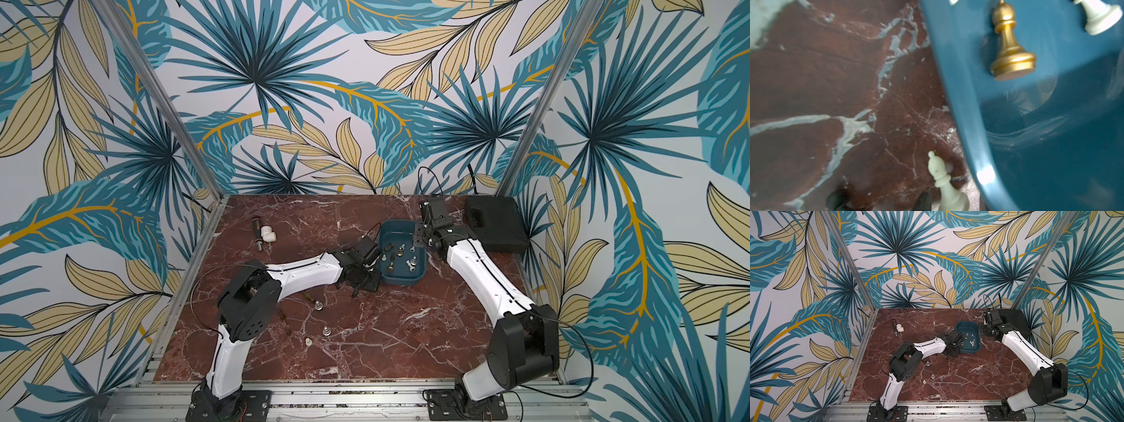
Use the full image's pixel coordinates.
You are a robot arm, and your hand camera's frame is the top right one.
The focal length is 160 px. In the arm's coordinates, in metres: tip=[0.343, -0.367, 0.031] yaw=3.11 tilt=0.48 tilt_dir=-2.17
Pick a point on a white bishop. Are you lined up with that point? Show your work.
White bishop: at (949, 188)
Spot straight below the gripper: (955, 198)
Error right in the picture ≈ -0.003 m
Error up in the picture ≈ 0.004 m
Picture right, in the arm's axes = (cos(yaw), sin(yaw)) = (cos(3.11), sin(3.11)) = (-1.000, 0.032)
Picture up, in the arm's axes = (-sin(yaw), cos(yaw)) = (-0.032, -1.000)
Move = error right × picture right + error up × picture up = -0.003 × (-1.000, 0.032) + 0.004 × (-0.032, -1.000) = (0.003, -0.004) m
Goal = tip + move = (0.343, -0.367) + (0.003, -0.004) = (0.346, -0.371) m
Distance to move = √(0.003² + (-0.004)²) = 0.005 m
Lined up (within 0.02 m)? 0.005 < 0.02, so yes
